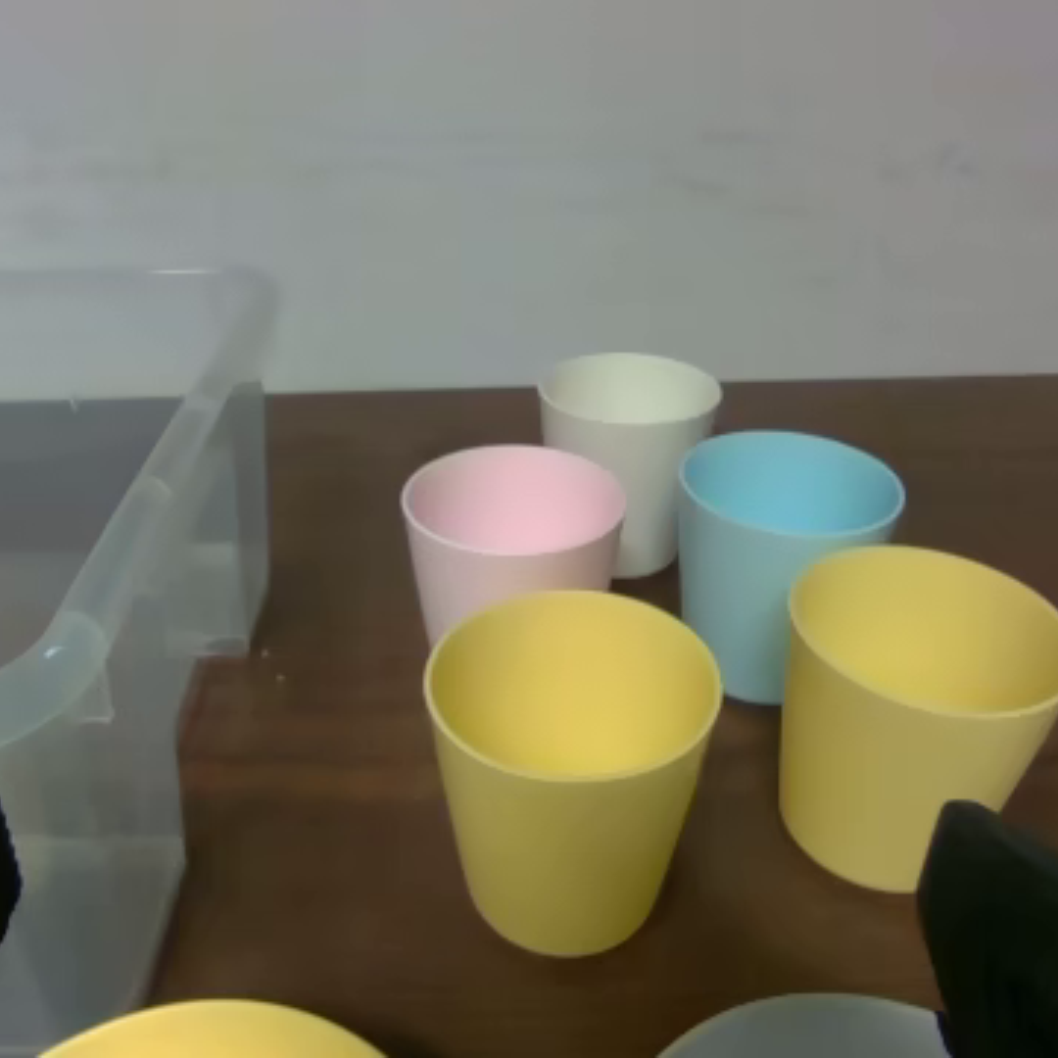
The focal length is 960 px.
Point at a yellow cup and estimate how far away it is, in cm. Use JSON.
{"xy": [568, 680], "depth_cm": 28.3}
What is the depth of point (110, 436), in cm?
40.0
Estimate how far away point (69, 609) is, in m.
0.19
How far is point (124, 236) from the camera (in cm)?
53.9
